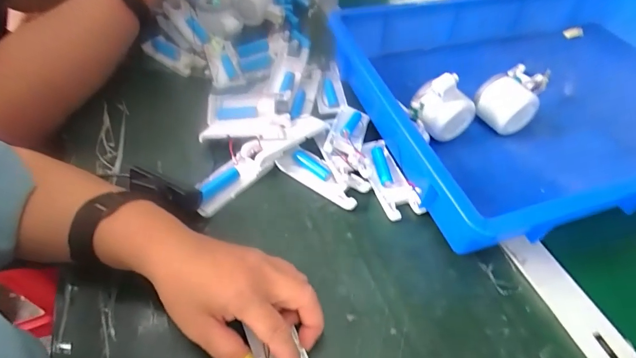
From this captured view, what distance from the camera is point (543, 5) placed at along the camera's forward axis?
1.935 ft

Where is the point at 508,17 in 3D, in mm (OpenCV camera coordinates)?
(303, -258, 576)

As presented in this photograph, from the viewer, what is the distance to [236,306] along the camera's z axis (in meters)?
0.254

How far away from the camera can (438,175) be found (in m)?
0.327

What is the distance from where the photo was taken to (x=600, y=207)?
0.384 metres

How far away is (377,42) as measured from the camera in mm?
535

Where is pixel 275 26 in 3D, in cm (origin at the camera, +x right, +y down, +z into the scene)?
(-7.0, -24.8, 58.9)

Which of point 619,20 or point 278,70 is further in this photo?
point 619,20

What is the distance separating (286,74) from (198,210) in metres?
0.229

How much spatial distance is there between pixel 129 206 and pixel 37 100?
269mm

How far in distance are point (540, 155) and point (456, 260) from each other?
0.190 m

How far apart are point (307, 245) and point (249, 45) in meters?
0.356

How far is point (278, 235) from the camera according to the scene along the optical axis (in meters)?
0.362

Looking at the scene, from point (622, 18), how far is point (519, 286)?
531 mm

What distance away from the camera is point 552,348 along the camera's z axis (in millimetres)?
307

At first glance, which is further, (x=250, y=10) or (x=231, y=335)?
(x=250, y=10)

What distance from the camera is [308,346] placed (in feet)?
0.953

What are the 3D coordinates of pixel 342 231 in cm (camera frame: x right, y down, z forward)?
(2.5, 5.4, 37.0)

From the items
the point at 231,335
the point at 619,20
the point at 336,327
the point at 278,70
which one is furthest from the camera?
the point at 619,20

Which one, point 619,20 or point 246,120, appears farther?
point 619,20

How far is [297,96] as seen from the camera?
476 millimetres

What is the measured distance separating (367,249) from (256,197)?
131mm

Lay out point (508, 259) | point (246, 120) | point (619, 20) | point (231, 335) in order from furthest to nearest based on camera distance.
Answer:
1. point (619, 20)
2. point (246, 120)
3. point (508, 259)
4. point (231, 335)
